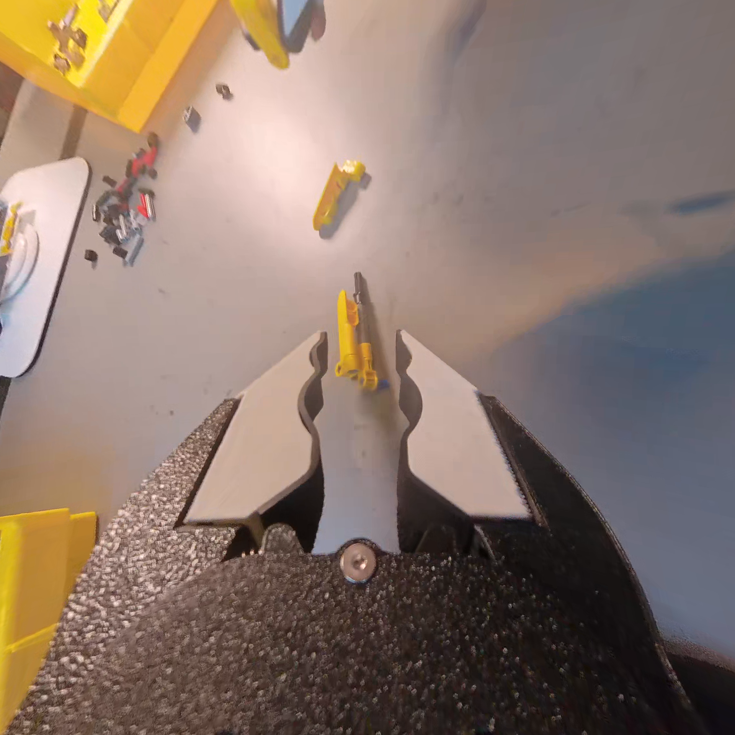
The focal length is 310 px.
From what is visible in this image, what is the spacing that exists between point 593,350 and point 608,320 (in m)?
0.015

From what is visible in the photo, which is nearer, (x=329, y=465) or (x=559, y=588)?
(x=559, y=588)

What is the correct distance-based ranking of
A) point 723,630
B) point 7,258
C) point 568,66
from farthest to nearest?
point 7,258 > point 568,66 > point 723,630

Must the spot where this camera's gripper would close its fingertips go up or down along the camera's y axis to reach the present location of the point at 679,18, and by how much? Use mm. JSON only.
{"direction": "up", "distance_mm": 150}

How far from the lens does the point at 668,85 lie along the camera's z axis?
142mm

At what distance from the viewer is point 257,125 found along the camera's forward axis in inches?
9.28

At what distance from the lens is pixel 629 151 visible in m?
0.144

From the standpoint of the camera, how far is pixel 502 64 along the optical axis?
17.4cm

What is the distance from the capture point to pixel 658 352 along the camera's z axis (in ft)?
0.417

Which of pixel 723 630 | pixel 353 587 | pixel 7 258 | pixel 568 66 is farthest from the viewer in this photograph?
pixel 7 258

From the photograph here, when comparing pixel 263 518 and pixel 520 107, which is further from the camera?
pixel 520 107

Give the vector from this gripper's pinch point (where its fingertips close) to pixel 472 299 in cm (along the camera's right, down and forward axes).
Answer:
(5.3, -2.0, 0.5)

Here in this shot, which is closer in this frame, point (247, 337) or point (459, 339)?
point (459, 339)

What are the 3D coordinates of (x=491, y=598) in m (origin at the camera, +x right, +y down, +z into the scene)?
(0.019, 0.036, 0.048)

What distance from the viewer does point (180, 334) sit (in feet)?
0.740

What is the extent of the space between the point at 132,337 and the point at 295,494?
0.819 feet

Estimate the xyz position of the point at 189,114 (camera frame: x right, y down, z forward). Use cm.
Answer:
(-14.7, -20.9, 25.4)

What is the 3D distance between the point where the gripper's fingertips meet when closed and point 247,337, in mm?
95

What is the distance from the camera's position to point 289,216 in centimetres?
20.9

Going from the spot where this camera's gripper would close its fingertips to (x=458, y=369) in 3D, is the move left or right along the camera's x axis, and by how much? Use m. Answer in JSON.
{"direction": "right", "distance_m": 0.045}

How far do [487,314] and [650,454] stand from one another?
0.086 m

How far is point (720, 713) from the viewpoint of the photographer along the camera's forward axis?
95 millimetres

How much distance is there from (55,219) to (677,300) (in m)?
0.490

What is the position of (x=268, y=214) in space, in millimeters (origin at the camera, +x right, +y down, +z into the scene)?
(-69, -107, 216)

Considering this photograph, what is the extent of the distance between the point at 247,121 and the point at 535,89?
20.3 centimetres

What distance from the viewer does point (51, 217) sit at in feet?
1.019

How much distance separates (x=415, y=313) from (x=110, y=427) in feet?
0.795
